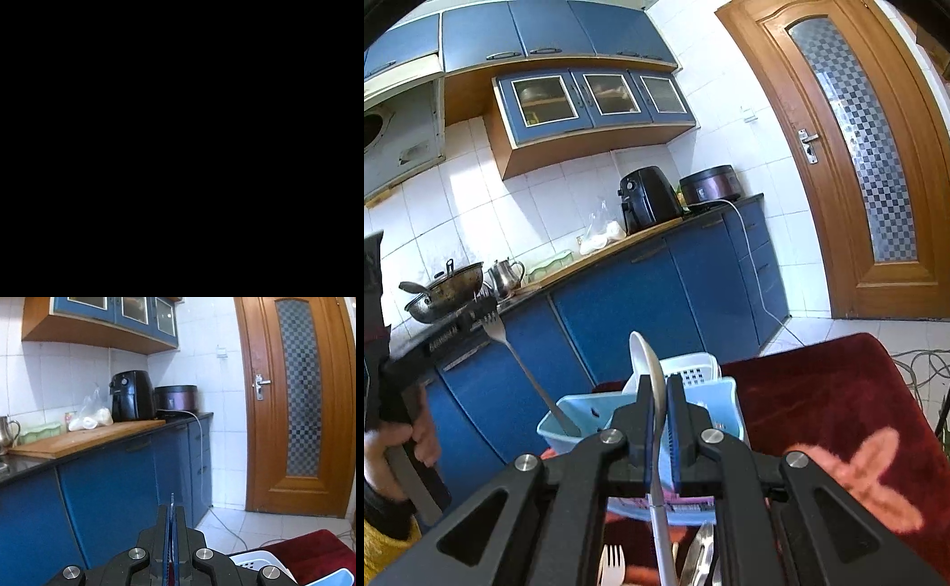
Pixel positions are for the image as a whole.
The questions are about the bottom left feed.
[request] Depth order question: does the spot at pixel (332,538) come after the spot at pixel (291,522) going away from the camera?
[reply] nope
[request] Ranking the spot at pixel (196,585) and the spot at pixel (254,376) by distance from the camera, which comes out farther? Answer in a sentence.
[reply] For the spot at pixel (196,585) versus the spot at pixel (254,376), the deeper object is the spot at pixel (254,376).
[request] Distance of the spot at pixel (166,433) from the lens? [centimeters] No need to be exact. Answer in a sentence.
[reply] The camera sees the spot at pixel (166,433) at a depth of 102 cm.
[request] How far is the spot at pixel (31,429) from where the picture was taken? [centimeters] No need to be exact. Answer in a sentence.
[reply] The estimated depth of the spot at pixel (31,429) from the camera is 79 cm.
[request] i need the depth for the spot at pixel (308,344)
[centimeters] No need to be exact. Answer in a sentence.
[reply] The camera is separated from the spot at pixel (308,344) by 114 cm.
[request] How much distance lies between the spot at pixel (308,344) and the spot at pixel (196,585), point to point? [centimeters] No need to be exact. Answer in a sentence.
[reply] Measured in 3D, the distance from the spot at pixel (308,344) to the spot at pixel (196,585) is 157 cm.
